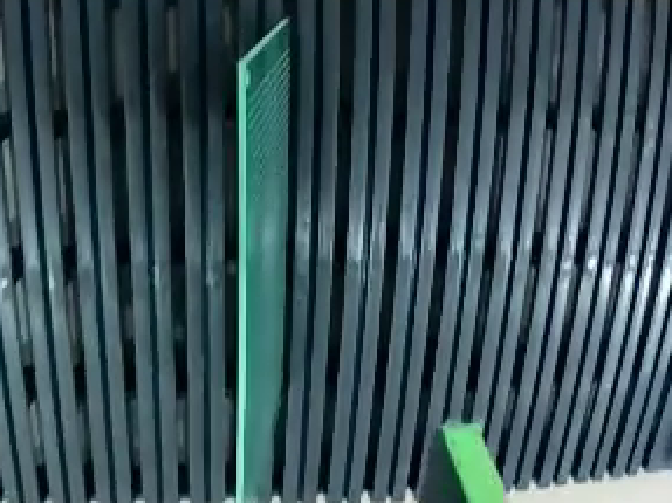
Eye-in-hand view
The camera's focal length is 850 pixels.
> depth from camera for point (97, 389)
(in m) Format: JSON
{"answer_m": 0.250}
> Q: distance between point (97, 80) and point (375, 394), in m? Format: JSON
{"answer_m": 0.134}
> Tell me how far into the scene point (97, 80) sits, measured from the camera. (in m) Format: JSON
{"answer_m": 0.215}
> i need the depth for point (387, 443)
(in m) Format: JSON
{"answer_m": 0.276}
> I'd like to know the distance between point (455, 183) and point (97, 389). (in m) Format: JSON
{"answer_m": 0.126}
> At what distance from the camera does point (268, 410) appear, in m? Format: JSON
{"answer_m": 0.264}
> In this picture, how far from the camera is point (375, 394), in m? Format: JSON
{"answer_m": 0.273}
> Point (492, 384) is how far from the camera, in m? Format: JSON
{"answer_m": 0.279}
